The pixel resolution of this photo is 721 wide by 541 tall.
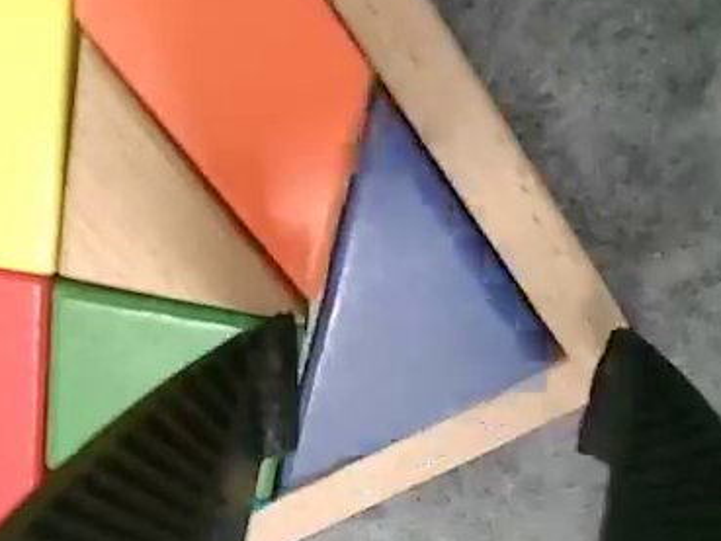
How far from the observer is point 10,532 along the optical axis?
0.087m

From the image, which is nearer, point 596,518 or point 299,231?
point 299,231

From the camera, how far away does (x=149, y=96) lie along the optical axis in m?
0.106

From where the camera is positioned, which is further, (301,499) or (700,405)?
(301,499)

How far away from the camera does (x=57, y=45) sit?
103mm

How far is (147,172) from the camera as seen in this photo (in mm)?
112

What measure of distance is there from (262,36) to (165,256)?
34 millimetres

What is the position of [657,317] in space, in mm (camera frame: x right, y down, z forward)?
(45, 7, 134)

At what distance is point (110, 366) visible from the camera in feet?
0.415

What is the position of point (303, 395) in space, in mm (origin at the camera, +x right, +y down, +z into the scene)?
(-8, 18, 131)

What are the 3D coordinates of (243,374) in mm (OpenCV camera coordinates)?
(-15, 13, 112)

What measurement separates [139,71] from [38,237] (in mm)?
28

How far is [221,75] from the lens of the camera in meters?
0.105

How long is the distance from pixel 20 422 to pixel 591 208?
89mm

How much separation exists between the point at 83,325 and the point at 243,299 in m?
0.022

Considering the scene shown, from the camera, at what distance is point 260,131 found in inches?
4.27

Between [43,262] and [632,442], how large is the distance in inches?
3.05

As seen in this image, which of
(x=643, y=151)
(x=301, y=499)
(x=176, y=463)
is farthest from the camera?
(x=301, y=499)

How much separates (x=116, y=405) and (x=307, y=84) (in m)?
0.057

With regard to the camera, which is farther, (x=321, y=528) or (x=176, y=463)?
(x=321, y=528)

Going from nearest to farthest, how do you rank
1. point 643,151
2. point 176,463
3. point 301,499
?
point 176,463 < point 643,151 < point 301,499

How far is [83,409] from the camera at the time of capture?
0.131 metres

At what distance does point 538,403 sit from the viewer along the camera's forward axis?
0.133m
